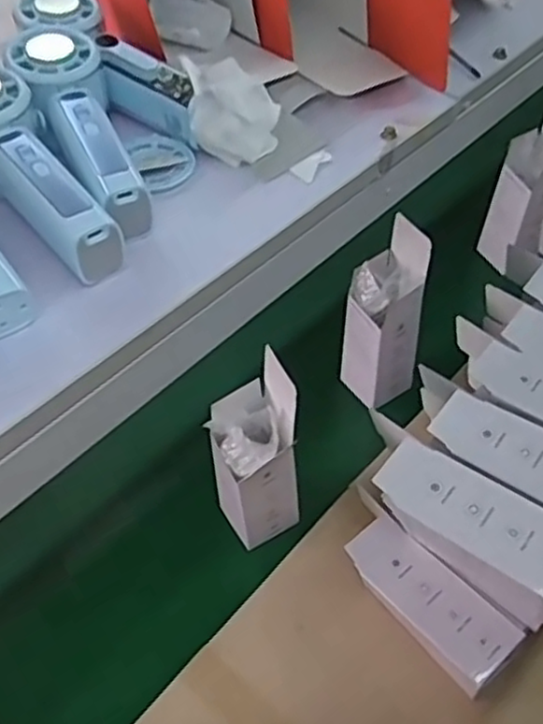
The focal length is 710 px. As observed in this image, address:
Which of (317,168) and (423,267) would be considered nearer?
(317,168)

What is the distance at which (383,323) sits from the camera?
84.0 cm

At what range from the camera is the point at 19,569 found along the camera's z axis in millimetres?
982

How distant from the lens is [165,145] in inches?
20.18

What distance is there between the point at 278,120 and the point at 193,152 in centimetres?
6.7

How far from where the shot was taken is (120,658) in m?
0.996

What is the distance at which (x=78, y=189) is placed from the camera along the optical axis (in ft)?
1.385

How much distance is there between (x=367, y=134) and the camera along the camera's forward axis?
530 mm

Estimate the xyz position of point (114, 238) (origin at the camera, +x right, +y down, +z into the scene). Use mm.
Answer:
(-86, -68, 415)

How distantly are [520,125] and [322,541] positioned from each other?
0.641m

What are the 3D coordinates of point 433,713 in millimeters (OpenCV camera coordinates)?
(165, 359, 684)

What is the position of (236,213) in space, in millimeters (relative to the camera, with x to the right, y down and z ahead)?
(-21, -97, 488)

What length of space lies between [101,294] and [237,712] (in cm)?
48.1

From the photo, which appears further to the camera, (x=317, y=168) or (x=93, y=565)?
(x=93, y=565)

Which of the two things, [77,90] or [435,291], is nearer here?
[77,90]

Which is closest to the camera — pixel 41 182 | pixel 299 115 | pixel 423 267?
pixel 41 182

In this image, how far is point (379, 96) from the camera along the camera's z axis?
1.850 feet

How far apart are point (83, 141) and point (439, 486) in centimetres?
39.7

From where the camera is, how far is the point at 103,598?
1006 mm

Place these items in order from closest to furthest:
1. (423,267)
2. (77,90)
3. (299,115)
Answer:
(77,90) → (299,115) → (423,267)

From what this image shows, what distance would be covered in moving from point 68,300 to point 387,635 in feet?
1.657

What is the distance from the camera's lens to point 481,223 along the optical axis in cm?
108.8

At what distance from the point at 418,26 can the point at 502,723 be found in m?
0.646
